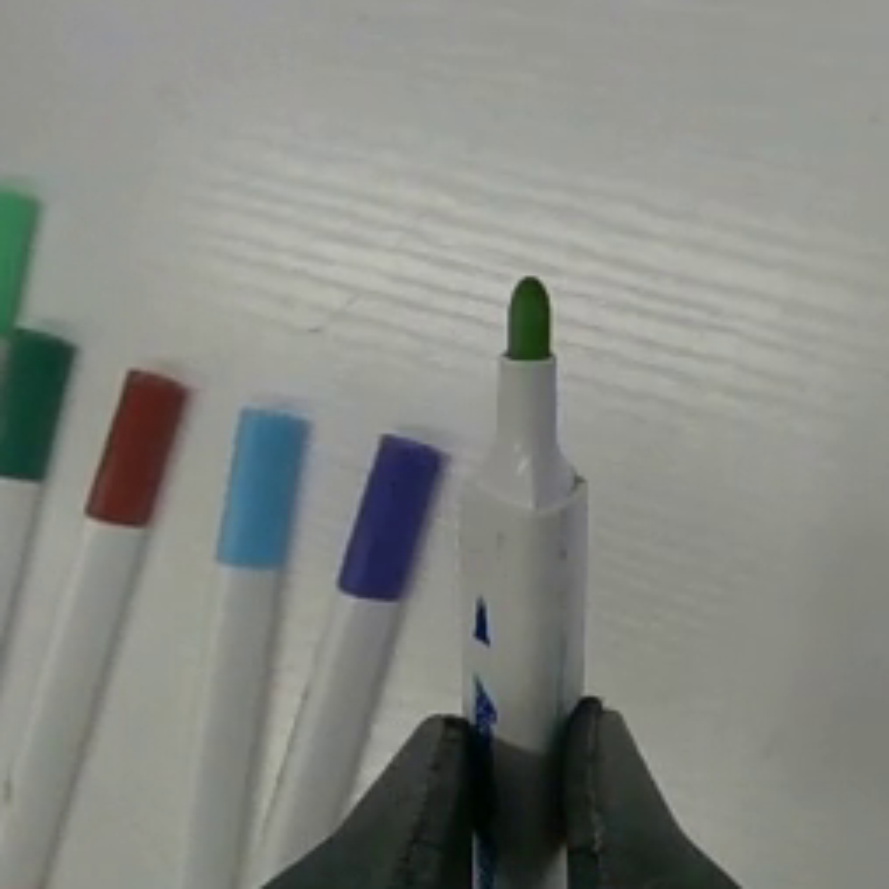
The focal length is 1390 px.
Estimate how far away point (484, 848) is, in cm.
10.3
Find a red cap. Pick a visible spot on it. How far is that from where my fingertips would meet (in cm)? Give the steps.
Where the fingertips would meet: pixel (524, 746), depth ≈ 14.9 cm
Red cap: pixel (127, 484), depth ≈ 27.3 cm
Forward = object depth - fingertip depth = 27.3 - 14.9 = 12.4 cm
Right of the fingertips ≈ -8.3 cm
Down from the fingertips ≈ -3.5 cm
Distance = √(forward² + right² + down²) = √(12.4² + (-8.3)² + (-3.5)²) = 15.3 cm
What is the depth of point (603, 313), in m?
0.245
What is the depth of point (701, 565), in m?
0.244
